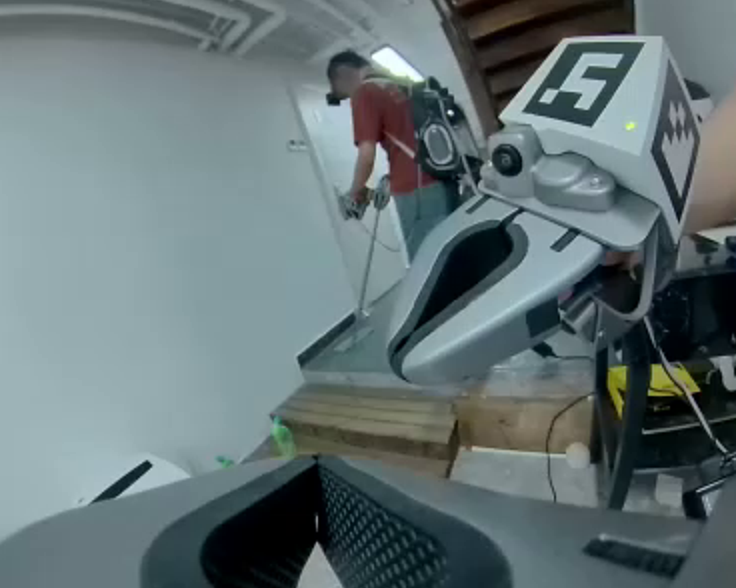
Prompt: How far into the scene is the surface at (x=263, y=99), counting from the camera? Measure in m. No need to be exact.
Response: 1.9

Prompt: How far into the scene is the surface at (x=491, y=93), counting from the camera? Measure in m. No need to be exact.
Response: 2.4

Prompt: How far into the scene is the surface at (x=127, y=175), counting from the camera? Measure in m. No need to be exact.
Response: 1.1

Prompt: How far into the scene is the surface at (x=359, y=285), counting from the camera? Measure in m. No need to be exact.
Response: 2.7

Prompt: How far into the scene is the surface at (x=331, y=51), counting from the camera? Measure in m. No need to be exact.
Response: 2.4

Prompt: How far into the scene is the surface at (x=313, y=355), counting from the camera? Measure in m. No need to be exact.
Response: 2.0

Prompt: Work out how far the surface at (x=351, y=431) is from the camera's viewpoint. Measure in m. No need to be exact.
Response: 1.4

Prompt: Distance between the surface at (x=263, y=99) and the surface at (x=313, y=355) please
Measure in m. No need to be exact.
Response: 1.9

